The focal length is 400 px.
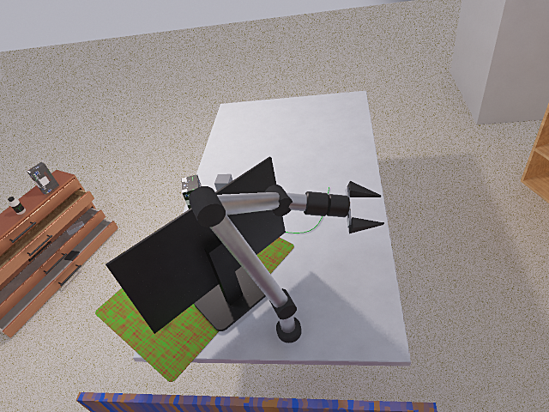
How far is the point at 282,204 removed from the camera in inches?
39.17

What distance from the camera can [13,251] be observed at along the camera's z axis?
2277mm

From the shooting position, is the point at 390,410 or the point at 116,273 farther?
the point at 116,273

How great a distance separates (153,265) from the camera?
3.404 ft

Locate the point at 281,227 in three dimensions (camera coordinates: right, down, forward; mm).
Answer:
(24, 73, 1343)

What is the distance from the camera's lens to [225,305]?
1.304 meters

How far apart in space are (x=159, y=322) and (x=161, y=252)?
0.803 feet

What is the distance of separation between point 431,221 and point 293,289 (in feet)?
4.361

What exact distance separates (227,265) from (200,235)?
0.152m

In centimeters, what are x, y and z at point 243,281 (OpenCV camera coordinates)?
(-10.7, 25.6, 136.6)

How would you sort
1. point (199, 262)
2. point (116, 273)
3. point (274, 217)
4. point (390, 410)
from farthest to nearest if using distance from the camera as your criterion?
point (274, 217) → point (199, 262) → point (116, 273) → point (390, 410)

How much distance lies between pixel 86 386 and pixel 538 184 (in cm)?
270.9

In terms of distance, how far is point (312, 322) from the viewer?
4.036 feet

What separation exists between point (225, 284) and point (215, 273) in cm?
5.8

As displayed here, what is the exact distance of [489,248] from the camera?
6.998ft

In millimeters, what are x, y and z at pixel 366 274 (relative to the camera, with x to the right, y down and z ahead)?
(306, 226, 1327)

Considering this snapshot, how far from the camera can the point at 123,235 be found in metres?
2.622

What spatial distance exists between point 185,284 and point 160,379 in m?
0.974

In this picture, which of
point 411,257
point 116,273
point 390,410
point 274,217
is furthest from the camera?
point 411,257

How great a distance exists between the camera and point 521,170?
2.518 m

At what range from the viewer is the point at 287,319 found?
3.705 ft

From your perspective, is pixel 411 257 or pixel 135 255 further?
pixel 411 257
